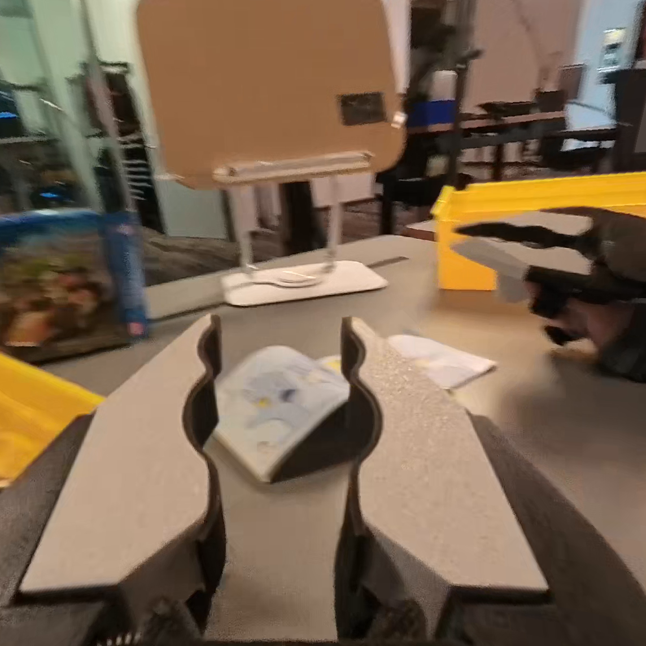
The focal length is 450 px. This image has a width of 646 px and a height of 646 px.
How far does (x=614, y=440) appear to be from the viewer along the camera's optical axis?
316 mm

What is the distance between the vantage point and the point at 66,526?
6.5 cm

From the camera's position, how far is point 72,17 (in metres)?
4.21

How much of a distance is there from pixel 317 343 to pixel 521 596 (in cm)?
42.8

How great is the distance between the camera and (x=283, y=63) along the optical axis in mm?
621

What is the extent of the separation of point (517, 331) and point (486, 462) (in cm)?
44.6

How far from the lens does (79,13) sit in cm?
374.7

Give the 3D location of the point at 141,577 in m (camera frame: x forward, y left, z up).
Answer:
(0.059, 0.026, -0.036)

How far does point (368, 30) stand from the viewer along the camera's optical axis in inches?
26.21

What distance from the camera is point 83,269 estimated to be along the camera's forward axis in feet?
1.54

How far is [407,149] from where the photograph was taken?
9.732 ft

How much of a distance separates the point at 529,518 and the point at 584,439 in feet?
0.95

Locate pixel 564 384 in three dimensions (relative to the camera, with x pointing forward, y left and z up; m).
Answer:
(0.388, -0.197, -0.054)

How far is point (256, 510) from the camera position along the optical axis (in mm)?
263

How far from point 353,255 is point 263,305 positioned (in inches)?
11.26

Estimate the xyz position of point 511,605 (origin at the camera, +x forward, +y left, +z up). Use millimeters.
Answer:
(60, -25, -39)
